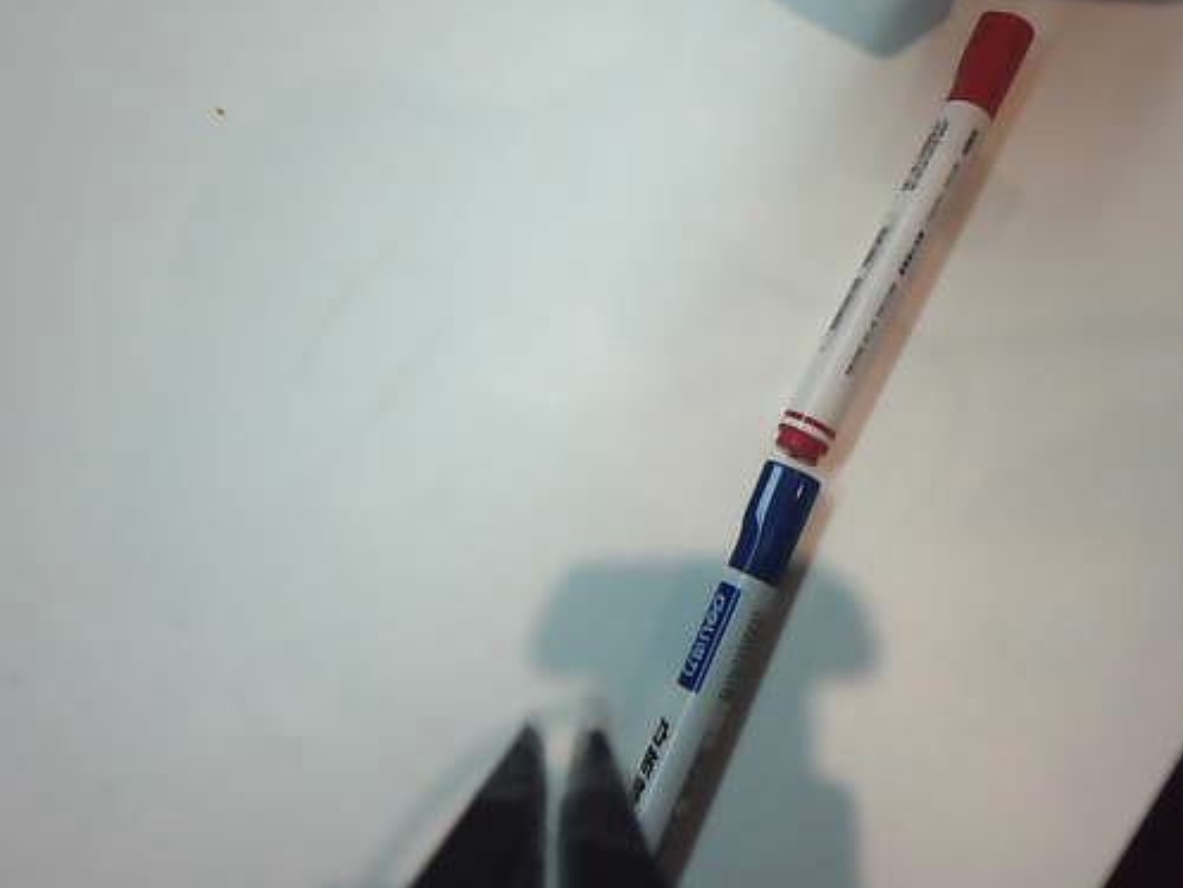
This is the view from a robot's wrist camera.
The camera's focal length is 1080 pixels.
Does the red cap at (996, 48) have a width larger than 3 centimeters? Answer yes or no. No
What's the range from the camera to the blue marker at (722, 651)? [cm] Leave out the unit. 27.7
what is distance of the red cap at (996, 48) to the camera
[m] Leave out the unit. 0.315
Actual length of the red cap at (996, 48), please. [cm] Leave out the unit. 2.9
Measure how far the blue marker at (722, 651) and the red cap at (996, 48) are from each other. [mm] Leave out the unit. 188
